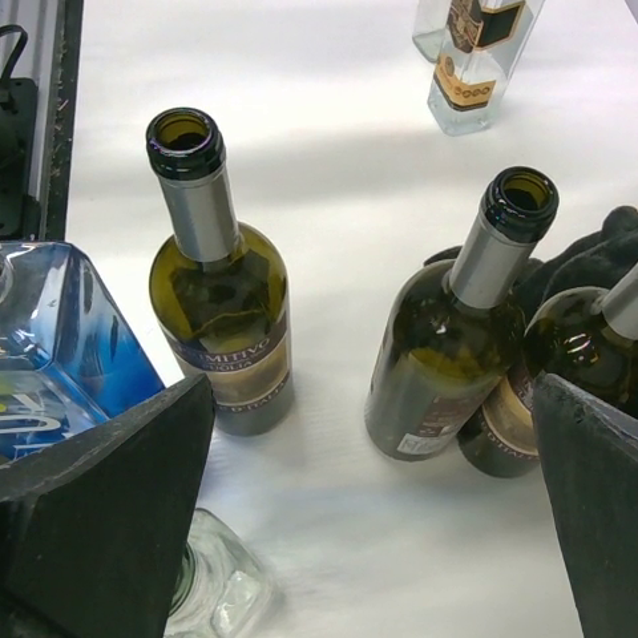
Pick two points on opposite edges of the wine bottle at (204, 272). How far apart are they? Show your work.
Actual size: about 6.8 cm
Endpoints: (151, 275), (285, 268)
Size in pixels = sqrt((285 - 151)^2 + (275 - 268)^2) = 134 px
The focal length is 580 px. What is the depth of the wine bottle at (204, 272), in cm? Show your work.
Distance from the camera = focal length * actual size / size in pixels = 580 * 6.8 / 134 = 29.4 cm
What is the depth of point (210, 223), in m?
0.252
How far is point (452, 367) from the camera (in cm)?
30.0
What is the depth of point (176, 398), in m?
0.124
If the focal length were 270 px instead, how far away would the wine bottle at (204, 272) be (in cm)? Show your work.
Distance from the camera = focal length * actual size / size in pixels = 270 * 6.8 / 134 = 13.7 cm
